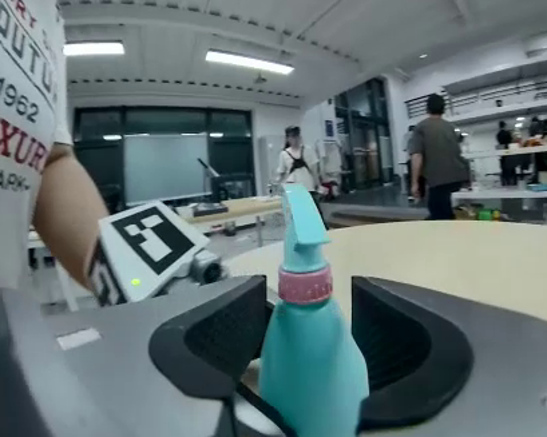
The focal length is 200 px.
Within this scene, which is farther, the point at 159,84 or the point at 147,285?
the point at 159,84

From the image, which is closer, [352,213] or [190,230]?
[190,230]

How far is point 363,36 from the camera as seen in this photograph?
184.1cm

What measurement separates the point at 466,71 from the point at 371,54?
4.705m

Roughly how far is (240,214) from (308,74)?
9.900ft

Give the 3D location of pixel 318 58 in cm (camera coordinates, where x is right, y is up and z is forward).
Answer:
(57.7, 223.5, 221.3)

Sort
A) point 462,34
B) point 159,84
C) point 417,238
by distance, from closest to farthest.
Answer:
point 417,238, point 462,34, point 159,84

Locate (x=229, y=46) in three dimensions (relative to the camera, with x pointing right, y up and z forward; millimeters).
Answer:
(-700, 2278, 2132)

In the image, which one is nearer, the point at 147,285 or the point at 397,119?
the point at 147,285

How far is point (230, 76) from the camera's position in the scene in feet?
9.826

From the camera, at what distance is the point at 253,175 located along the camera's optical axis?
4.348 metres

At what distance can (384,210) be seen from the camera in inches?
117.83

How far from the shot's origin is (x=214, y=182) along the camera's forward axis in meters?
3.892

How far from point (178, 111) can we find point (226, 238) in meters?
2.619

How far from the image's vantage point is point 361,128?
4956mm

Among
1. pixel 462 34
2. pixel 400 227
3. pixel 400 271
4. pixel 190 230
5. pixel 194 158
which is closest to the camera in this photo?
pixel 190 230

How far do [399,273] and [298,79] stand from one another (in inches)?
153.86

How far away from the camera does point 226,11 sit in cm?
147.6

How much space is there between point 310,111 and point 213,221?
410.7cm

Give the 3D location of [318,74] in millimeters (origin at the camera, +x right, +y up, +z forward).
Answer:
(753, 2570, 2952)

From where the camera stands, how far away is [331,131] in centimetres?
468.7

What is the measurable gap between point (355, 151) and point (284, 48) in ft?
12.130

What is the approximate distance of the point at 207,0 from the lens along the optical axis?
129.7 cm
